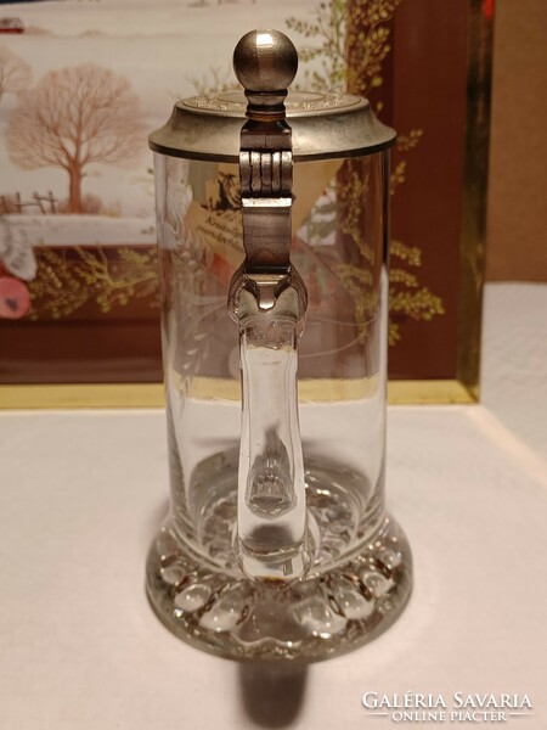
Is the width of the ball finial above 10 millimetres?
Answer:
Yes
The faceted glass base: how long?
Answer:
96 millimetres
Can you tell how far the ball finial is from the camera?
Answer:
464 millimetres
